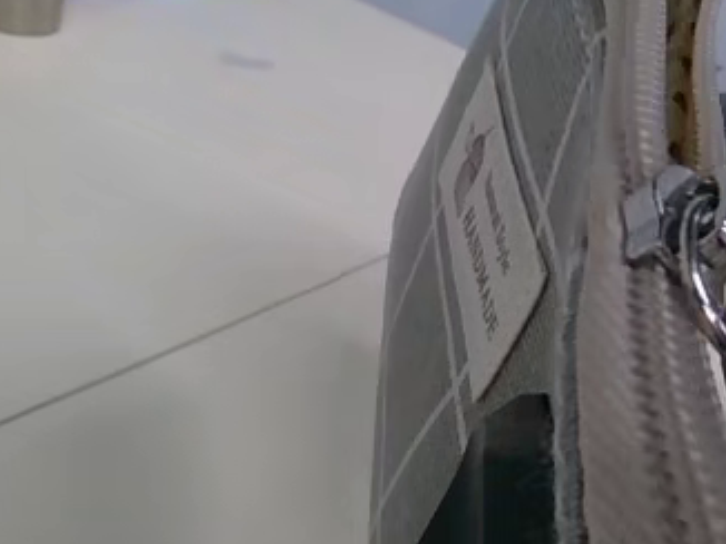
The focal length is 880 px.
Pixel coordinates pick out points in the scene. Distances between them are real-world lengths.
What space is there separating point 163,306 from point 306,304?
50 millimetres

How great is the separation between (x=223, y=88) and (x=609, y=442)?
466 millimetres

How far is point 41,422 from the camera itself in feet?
0.806

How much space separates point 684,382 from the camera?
0.204ft

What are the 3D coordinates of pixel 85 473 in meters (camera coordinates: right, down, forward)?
(-0.070, 0.052, 0.232)

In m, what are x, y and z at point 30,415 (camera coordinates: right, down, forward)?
(-0.088, 0.039, 0.247)

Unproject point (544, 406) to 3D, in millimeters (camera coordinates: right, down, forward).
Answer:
(16, 12, 77)

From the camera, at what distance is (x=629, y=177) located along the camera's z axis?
78mm

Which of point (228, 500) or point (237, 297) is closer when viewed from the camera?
point (228, 500)

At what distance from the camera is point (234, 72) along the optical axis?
20.91 inches

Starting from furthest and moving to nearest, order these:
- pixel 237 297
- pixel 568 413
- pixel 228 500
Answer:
pixel 237 297, pixel 228 500, pixel 568 413

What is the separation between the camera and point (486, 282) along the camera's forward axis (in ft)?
0.412

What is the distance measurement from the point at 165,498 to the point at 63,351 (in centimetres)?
6.9

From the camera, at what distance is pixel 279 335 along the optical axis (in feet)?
1.001

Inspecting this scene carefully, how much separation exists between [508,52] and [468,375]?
63mm

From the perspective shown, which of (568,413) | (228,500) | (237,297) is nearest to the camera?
(568,413)

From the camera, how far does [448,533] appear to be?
69 millimetres

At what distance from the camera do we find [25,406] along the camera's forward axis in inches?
9.87

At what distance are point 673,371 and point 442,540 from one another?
0.023 m

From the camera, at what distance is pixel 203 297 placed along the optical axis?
31.7 centimetres

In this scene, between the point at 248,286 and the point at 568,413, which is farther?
the point at 248,286

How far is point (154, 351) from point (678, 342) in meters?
0.237
